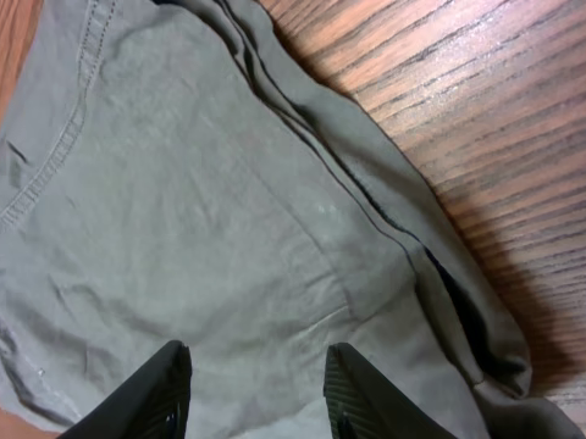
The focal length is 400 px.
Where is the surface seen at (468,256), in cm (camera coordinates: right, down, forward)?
(6.1, 1.3, 14.6)

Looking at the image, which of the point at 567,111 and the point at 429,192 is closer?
the point at 567,111

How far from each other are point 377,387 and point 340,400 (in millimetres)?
16

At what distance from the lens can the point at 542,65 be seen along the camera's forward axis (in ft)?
0.380

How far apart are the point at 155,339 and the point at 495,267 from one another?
0.218 metres

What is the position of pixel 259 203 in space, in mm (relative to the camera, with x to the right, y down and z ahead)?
(-16, -7, 178)

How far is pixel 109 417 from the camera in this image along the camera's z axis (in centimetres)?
5.6

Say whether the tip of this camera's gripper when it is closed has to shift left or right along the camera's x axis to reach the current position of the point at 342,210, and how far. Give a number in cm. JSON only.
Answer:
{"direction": "right", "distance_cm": 2.8}

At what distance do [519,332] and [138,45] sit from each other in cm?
19.6

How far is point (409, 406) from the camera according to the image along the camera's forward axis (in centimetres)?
6.4

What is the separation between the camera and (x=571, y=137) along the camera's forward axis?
11.9 centimetres

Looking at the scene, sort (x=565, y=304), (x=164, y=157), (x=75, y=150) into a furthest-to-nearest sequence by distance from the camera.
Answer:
(x=75, y=150) > (x=164, y=157) > (x=565, y=304)

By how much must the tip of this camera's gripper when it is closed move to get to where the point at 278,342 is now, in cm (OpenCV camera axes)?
(0.1, 2.9, 11.0)

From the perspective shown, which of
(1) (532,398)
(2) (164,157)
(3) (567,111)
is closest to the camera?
(3) (567,111)

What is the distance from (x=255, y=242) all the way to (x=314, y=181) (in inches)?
1.82

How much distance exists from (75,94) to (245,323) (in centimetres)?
16.1

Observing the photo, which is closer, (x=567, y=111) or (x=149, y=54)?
(x=567, y=111)

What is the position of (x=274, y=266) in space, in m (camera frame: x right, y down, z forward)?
(-0.009, 0.022, 0.187)

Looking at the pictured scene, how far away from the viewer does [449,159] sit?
137mm

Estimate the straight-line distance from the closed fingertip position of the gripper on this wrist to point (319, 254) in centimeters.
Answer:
8.1

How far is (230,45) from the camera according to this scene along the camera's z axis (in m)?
0.155

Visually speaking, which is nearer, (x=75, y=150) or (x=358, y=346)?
(x=358, y=346)

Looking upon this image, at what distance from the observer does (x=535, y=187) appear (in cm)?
12.9

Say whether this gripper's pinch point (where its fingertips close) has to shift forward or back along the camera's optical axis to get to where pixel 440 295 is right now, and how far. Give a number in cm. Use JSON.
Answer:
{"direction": "forward", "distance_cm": 5.6}

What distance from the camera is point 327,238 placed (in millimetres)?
166

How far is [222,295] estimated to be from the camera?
21.5 centimetres

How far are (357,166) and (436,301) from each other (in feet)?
0.191
